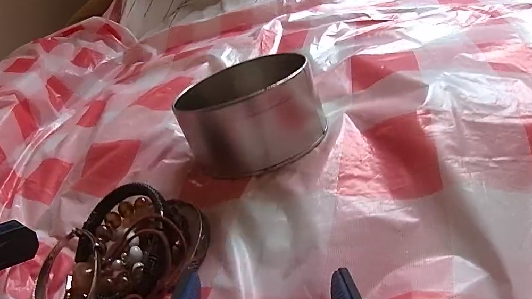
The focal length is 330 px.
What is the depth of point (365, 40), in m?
0.284
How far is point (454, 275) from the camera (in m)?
0.115
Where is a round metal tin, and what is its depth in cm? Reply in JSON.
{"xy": [259, 123], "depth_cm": 18.2}
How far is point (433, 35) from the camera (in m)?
0.248
